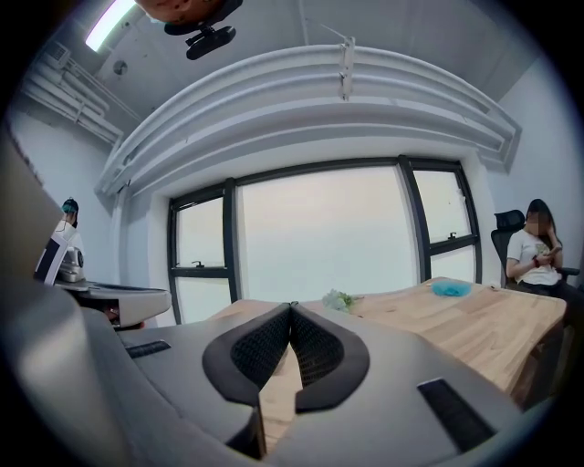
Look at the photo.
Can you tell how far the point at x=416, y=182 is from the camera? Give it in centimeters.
93.2 cm from the camera.
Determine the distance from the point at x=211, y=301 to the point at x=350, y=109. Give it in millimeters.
approx 2023 mm
